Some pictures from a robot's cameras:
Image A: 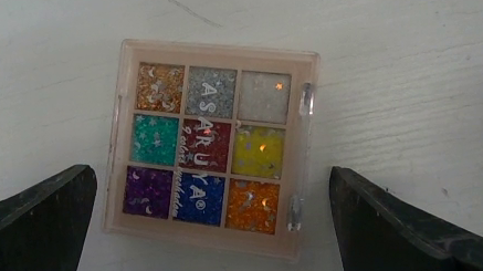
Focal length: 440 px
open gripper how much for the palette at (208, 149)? About 7.2 cm across.
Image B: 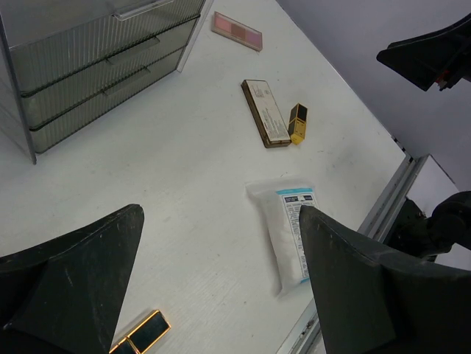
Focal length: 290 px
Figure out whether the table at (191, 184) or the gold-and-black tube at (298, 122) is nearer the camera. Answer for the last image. The table, it seems.
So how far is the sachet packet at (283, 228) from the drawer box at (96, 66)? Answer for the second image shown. Close to 28.4 cm.
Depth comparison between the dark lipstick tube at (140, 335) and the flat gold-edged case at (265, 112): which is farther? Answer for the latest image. That would be the flat gold-edged case.
